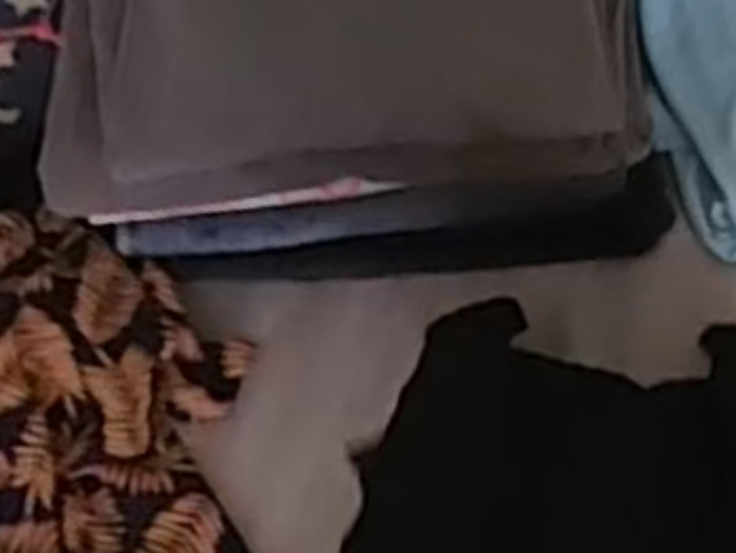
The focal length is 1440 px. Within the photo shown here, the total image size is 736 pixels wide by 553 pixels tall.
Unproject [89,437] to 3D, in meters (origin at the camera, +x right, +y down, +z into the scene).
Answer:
(-0.142, 0.085, 0.792)

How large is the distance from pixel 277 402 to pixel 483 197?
0.540 feet

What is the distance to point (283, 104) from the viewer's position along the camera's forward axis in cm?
73.5

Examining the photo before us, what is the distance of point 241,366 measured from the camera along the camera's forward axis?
80.4 cm

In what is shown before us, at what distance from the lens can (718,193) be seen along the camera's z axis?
785 mm

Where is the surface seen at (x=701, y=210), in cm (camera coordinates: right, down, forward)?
(18.6, -3.8, 78.9)

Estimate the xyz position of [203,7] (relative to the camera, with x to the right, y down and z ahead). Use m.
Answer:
(-0.080, -0.135, 0.750)

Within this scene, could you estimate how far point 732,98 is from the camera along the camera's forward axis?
0.79m

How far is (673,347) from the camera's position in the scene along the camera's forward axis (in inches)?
30.24

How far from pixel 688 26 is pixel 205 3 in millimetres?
270

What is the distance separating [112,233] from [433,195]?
0.585 feet

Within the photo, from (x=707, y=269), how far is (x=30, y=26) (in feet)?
1.40

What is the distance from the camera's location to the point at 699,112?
797mm

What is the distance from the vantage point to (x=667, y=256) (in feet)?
2.61

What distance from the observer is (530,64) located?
2.388ft

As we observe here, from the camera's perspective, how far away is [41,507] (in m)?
0.78
